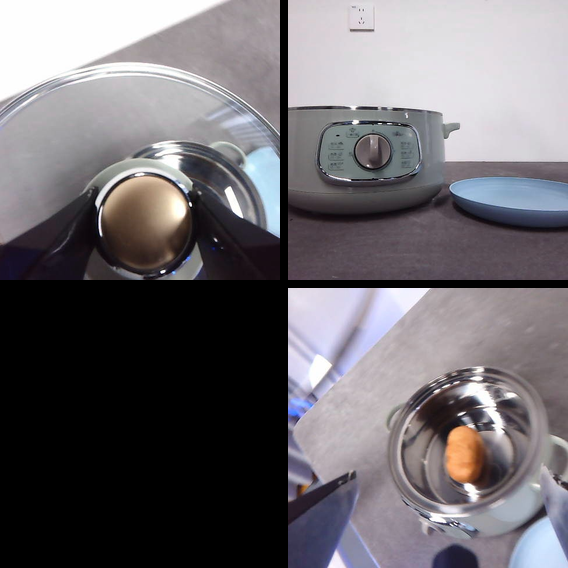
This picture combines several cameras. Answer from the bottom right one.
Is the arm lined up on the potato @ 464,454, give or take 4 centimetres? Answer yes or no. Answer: No.
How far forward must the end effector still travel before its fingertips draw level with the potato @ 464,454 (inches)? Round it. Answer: Approximately 9 inches.
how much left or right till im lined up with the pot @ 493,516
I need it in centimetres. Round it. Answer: Right by 5 centimetres.
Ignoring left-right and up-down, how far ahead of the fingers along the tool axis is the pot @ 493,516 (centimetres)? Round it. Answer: Approximately 15 centimetres.
